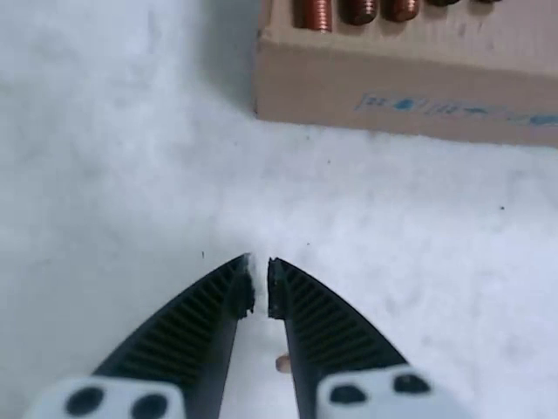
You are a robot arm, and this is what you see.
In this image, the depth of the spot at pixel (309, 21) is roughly 146 mm.
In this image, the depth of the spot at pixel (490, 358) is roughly 144 mm.
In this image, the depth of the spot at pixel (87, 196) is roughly 140 mm.
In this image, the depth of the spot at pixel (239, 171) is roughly 146 mm.
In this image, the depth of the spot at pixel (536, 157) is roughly 155 mm.
